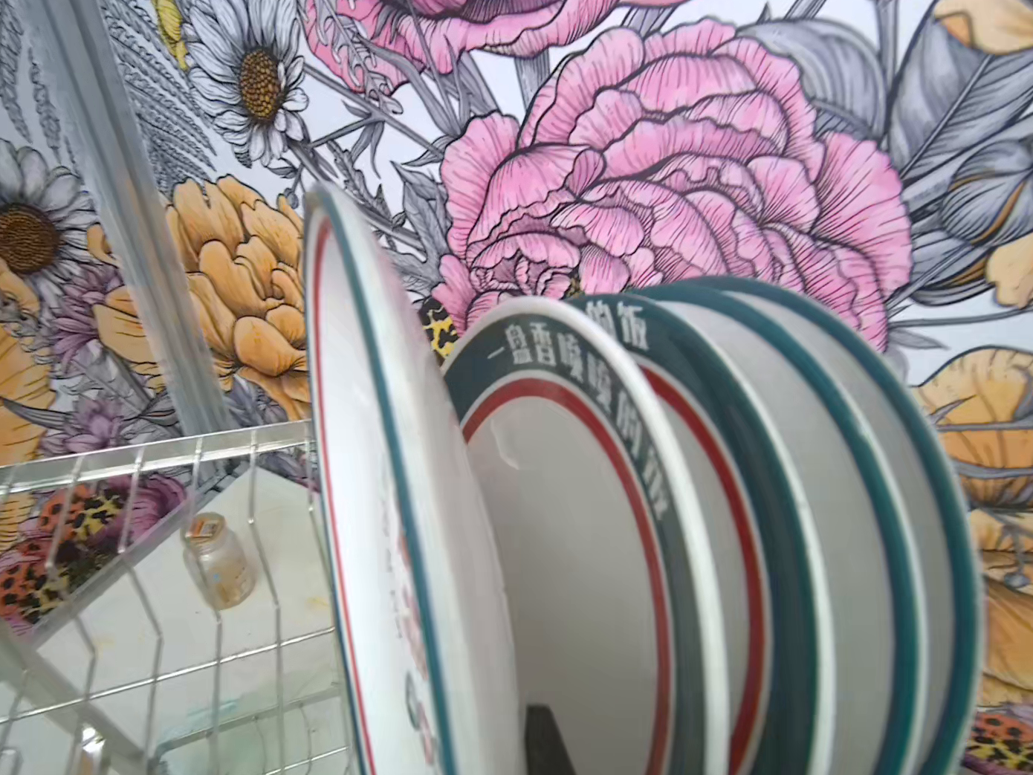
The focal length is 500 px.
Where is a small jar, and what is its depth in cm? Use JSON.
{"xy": [215, 555], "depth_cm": 47.2}
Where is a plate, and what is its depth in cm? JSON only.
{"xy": [423, 617], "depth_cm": 6.6}
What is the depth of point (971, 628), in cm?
11.7
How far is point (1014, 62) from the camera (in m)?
0.238
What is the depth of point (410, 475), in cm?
6.9
